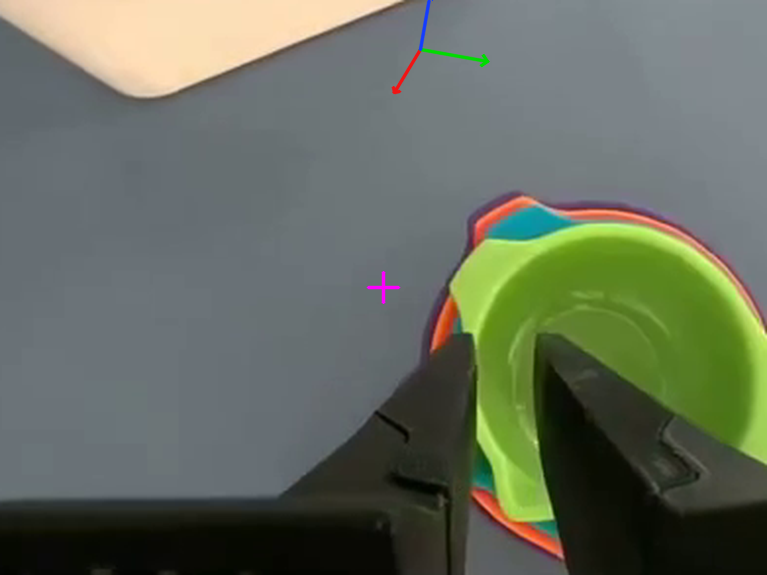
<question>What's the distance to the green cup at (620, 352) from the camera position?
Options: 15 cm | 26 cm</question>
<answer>15 cm</answer>
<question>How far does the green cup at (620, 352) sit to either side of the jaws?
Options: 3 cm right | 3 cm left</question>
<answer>3 cm right</answer>
